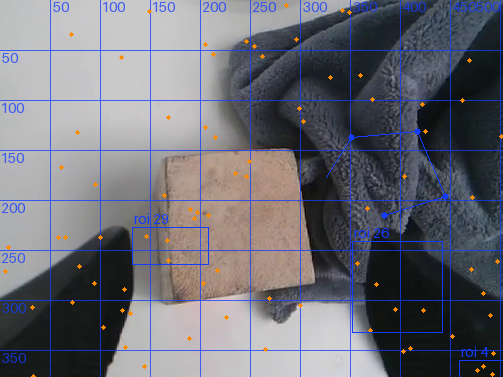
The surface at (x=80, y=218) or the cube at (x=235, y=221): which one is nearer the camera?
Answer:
the cube at (x=235, y=221)
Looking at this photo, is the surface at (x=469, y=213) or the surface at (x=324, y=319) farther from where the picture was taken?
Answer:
the surface at (x=324, y=319)
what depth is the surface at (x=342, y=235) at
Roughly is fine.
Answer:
28 centimeters
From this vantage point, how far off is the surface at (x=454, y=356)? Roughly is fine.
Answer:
8 centimeters
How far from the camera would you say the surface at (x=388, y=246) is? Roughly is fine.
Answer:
11 centimeters
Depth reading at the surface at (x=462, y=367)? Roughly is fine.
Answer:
8 centimeters
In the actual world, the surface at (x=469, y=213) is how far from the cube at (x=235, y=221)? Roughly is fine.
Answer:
14 centimeters
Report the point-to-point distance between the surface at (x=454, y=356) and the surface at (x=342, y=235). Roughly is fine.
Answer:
20 centimeters
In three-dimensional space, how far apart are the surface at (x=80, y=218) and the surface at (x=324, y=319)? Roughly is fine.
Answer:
18 centimeters
